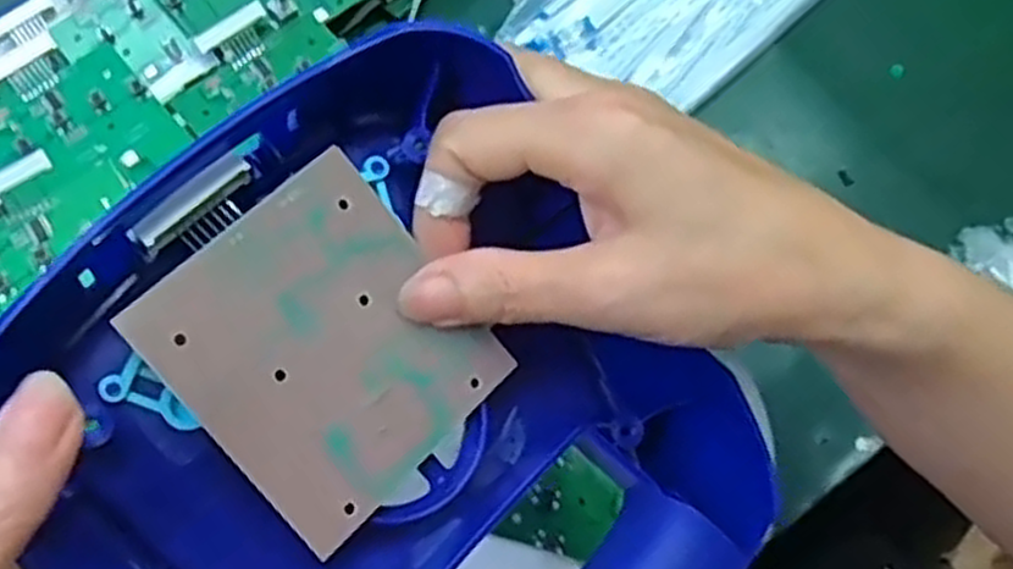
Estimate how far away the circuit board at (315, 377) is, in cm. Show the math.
Edge pixels: (215, 237), (428, 493)
Real span ≈ 8.7 cm
Span in pixels = √((428 - 215)² + (493 - 237)²) = 333 px
Focal length ≈ 930 px
Depth = focal length × real span / span in pixels = 930 × 8.7 / 333 = 24.3 cm
